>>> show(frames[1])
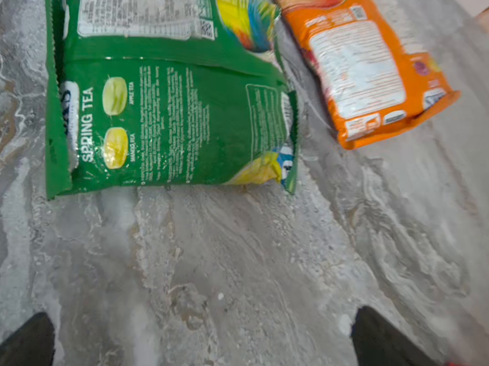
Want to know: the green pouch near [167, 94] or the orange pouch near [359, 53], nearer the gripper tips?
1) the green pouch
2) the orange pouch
1) the green pouch
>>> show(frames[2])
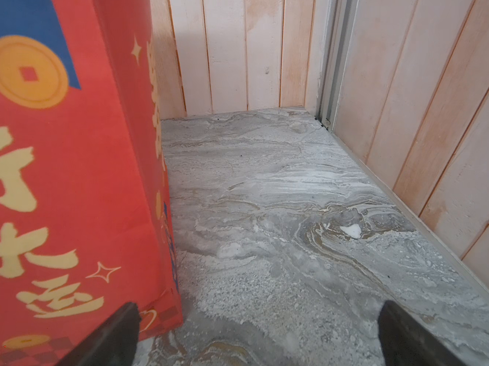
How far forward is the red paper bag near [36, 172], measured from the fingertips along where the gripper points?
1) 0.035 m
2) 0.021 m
2) 0.021 m
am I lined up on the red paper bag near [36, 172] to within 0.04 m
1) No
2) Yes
1) No
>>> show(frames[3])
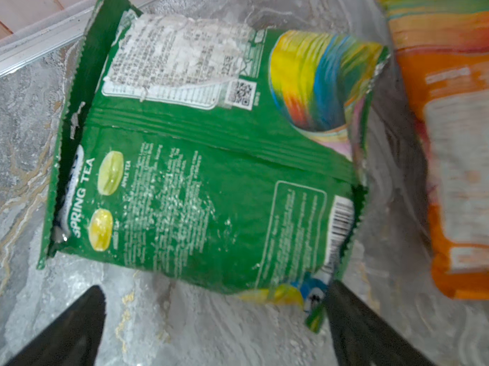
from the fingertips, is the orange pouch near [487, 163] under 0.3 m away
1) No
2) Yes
2) Yes
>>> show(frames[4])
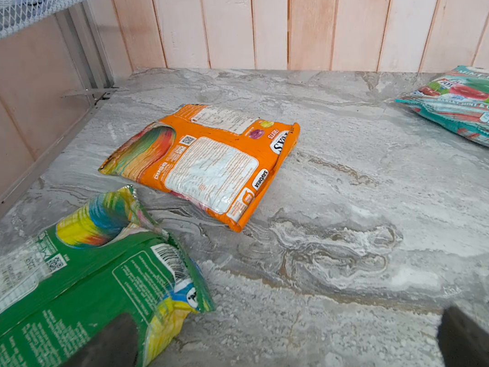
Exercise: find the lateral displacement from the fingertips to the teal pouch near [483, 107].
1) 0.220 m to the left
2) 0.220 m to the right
2) 0.220 m to the right
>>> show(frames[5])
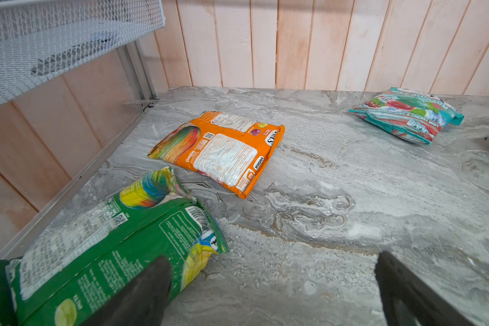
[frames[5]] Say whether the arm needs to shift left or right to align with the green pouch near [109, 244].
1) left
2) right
1) left
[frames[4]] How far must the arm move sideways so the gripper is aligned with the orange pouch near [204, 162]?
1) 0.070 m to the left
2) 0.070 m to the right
1) 0.070 m to the left
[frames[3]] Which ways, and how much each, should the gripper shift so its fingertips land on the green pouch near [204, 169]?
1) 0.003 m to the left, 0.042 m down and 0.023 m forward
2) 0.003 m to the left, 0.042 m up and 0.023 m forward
2) 0.003 m to the left, 0.042 m up and 0.023 m forward
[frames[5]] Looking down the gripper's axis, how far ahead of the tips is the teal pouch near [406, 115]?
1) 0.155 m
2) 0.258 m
2) 0.258 m
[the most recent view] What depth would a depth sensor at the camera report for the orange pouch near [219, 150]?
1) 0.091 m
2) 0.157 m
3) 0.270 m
3) 0.270 m
